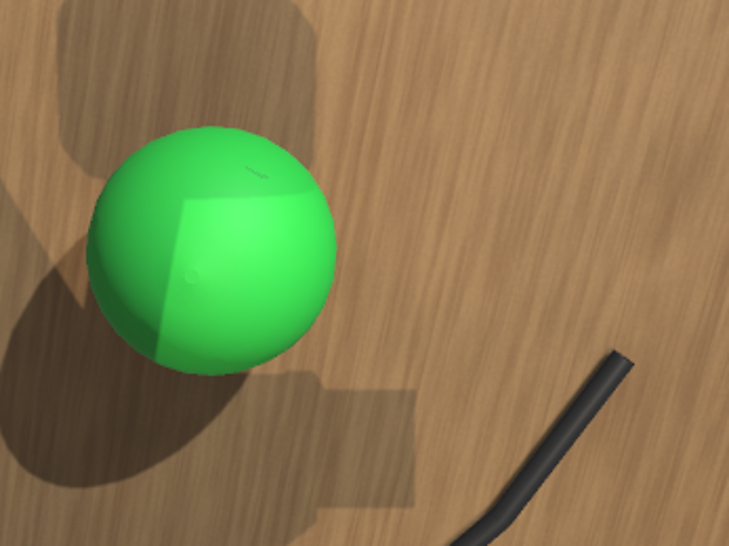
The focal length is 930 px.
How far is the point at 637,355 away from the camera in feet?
0.612

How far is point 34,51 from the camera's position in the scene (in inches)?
6.85

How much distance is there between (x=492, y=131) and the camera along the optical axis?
0.582ft

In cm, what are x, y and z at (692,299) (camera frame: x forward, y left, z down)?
(18.4, -6.4, 0.5)

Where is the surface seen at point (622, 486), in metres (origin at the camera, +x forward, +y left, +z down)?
(0.192, -0.053, 0.044)

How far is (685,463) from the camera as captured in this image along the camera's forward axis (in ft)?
0.628

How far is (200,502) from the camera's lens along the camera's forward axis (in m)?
0.193

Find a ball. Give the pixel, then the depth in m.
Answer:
(211, 250), 0.139 m

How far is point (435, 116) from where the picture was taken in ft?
0.580

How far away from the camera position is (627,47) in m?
0.174

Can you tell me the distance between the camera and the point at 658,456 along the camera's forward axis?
191 mm
